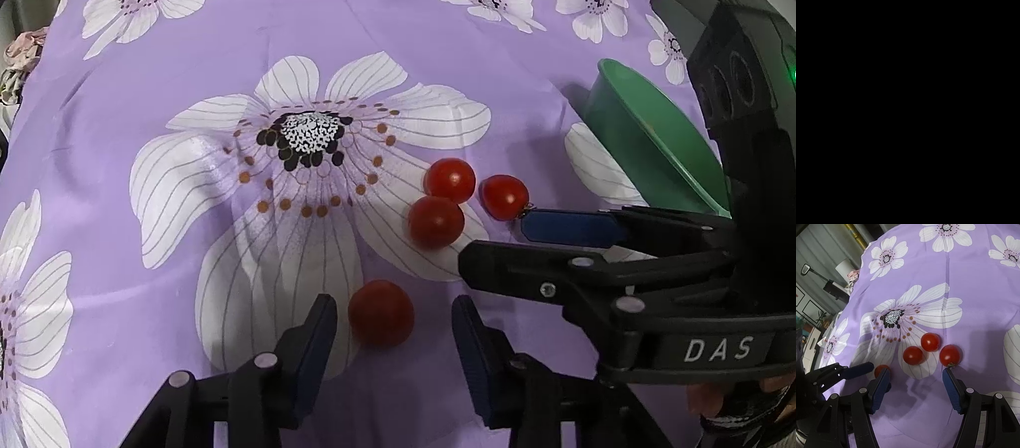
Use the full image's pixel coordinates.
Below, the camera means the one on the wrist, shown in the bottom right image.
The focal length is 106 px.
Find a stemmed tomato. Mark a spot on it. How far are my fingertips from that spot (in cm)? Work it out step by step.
Where the fingertips would meet: pixel (917, 371), depth: about 12.9 cm
Stemmed tomato: pixel (950, 355), depth: about 12.5 cm
Ahead = object depth - fingertip depth = 12.5 - 12.9 = -0.4 cm
Right of the fingertips: about 4.0 cm
Down from the fingertips: about -2.0 cm
Total distance = sqrt(ahead^2 + right^2 + down^2) = sqrt((-0.4)^2 + 4.0^2 + (-2.0)^2) = 4.5 cm
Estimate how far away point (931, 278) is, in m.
0.251
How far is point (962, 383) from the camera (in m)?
0.085
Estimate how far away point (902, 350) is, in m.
0.181
